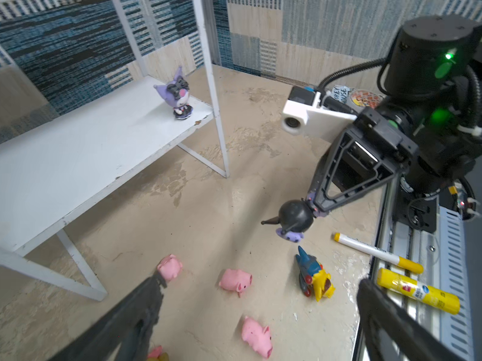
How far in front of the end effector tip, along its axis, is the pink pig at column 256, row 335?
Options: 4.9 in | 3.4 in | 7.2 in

3.4 in

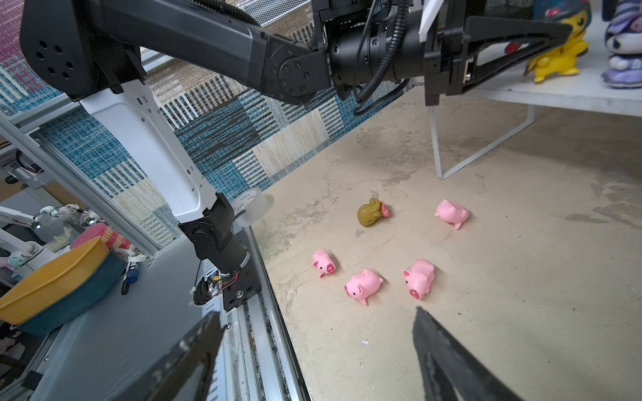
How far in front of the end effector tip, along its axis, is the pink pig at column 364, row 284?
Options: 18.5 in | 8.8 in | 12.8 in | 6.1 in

6.1 in

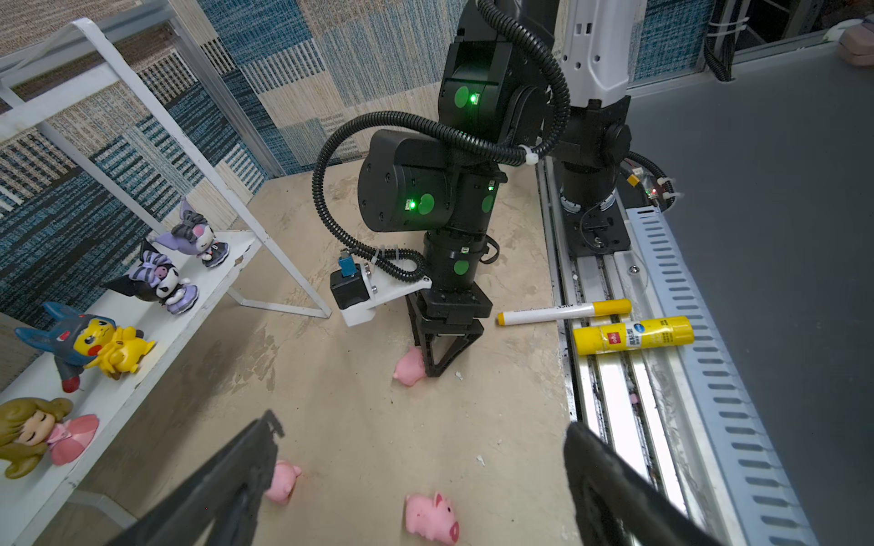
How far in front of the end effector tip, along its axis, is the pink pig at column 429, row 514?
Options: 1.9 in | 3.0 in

3.0 in

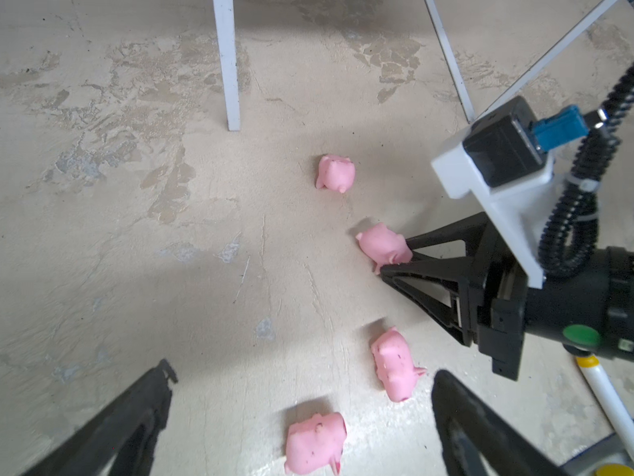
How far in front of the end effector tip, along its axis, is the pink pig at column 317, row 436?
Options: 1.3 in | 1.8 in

1.8 in

